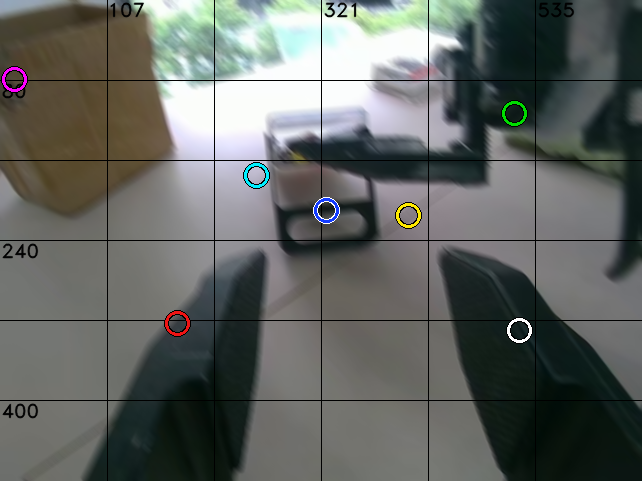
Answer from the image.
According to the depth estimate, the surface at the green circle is 17.9 cm from the camera.
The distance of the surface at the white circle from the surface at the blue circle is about 24.4 cm.
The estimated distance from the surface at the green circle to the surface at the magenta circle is 34.0 cm.
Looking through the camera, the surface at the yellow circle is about 35.0 cm away.
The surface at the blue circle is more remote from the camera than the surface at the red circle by 23.7 cm.
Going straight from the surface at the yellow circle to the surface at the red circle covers 30.4 cm.
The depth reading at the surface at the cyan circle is 40.2 cm.
